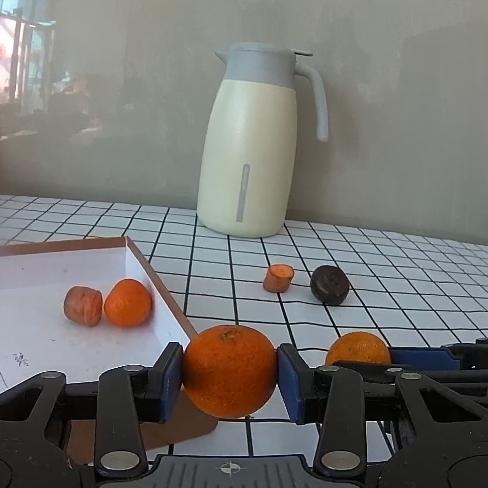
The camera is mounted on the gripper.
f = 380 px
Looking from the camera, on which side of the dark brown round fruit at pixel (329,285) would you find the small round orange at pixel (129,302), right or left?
left
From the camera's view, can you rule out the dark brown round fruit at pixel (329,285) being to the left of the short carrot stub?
yes
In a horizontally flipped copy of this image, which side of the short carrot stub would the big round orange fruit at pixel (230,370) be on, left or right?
left
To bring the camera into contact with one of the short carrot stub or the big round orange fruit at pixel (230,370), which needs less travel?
the big round orange fruit
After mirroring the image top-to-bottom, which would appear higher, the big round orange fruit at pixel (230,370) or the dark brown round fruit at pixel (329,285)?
the big round orange fruit
